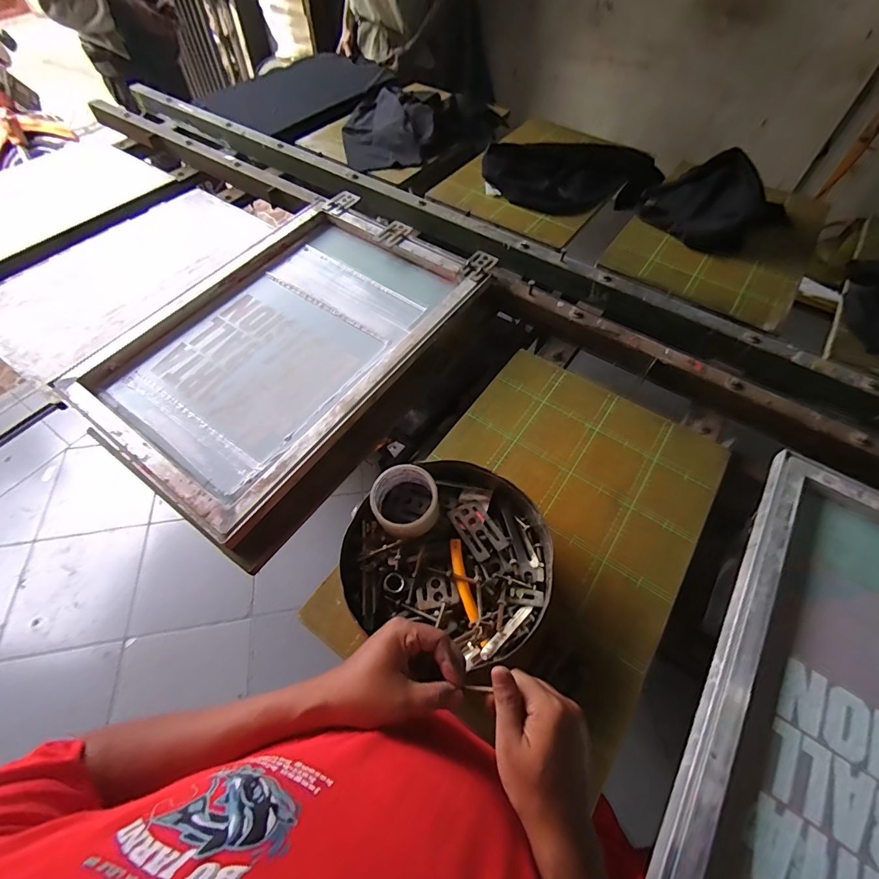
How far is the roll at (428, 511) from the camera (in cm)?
56.0
